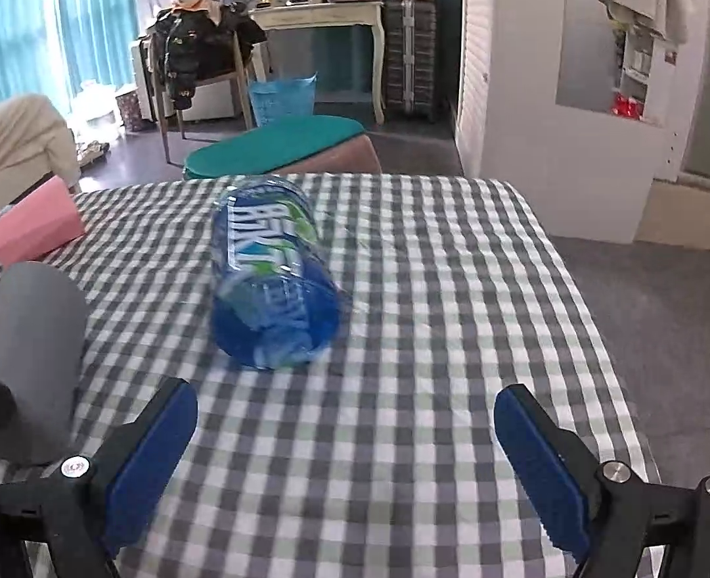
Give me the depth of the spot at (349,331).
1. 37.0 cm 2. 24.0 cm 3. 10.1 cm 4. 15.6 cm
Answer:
2
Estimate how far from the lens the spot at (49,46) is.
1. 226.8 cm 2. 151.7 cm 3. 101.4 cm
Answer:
1
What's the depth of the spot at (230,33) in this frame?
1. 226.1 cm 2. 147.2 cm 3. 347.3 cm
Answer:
2
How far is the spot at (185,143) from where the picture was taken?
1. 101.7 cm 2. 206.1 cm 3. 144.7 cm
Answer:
2
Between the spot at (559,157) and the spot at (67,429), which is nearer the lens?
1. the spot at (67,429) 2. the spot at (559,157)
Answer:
1
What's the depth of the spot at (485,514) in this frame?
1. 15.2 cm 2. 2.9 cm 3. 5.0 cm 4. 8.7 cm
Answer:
1
